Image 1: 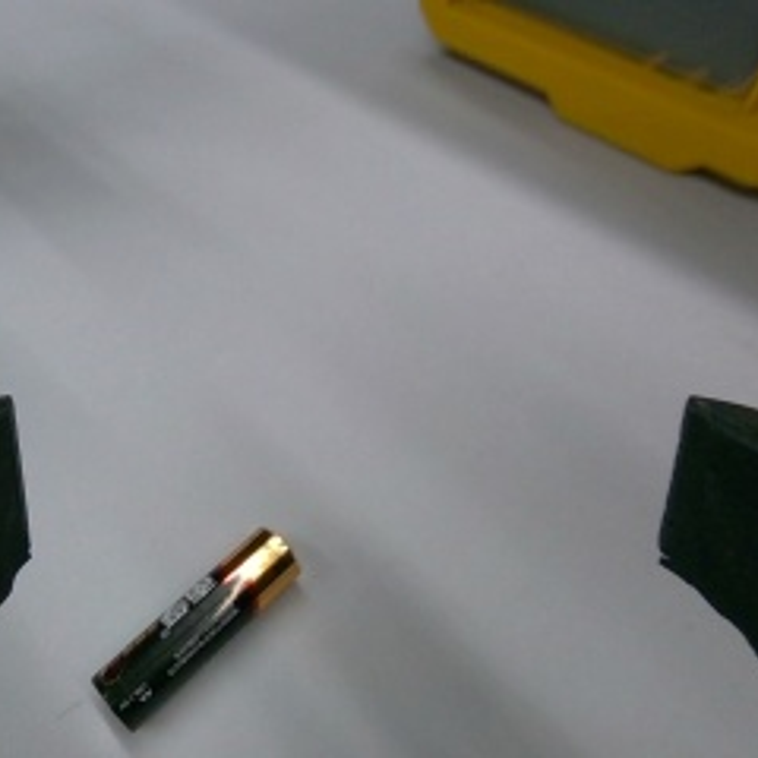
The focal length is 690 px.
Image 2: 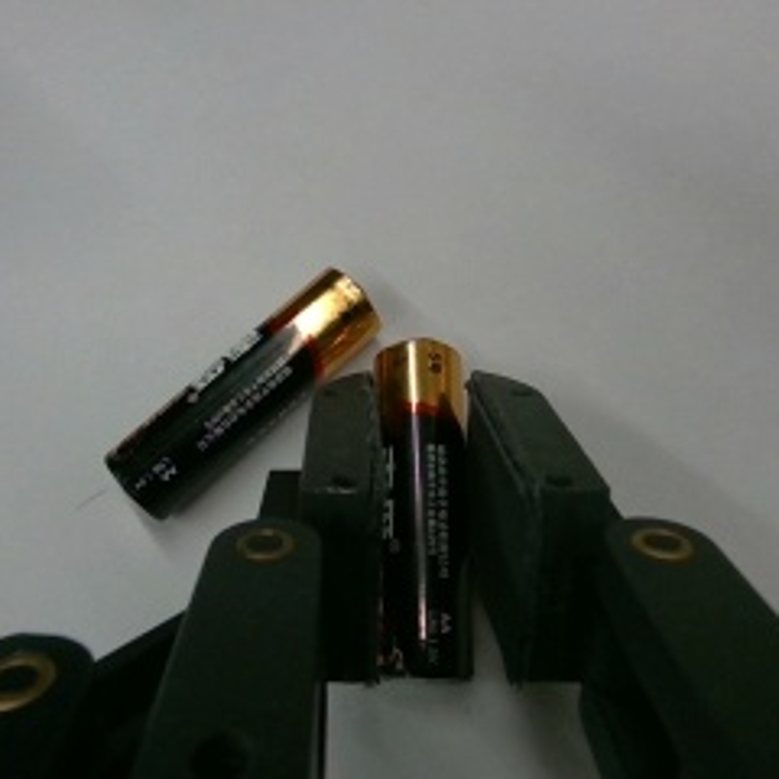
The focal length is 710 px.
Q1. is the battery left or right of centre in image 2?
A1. left

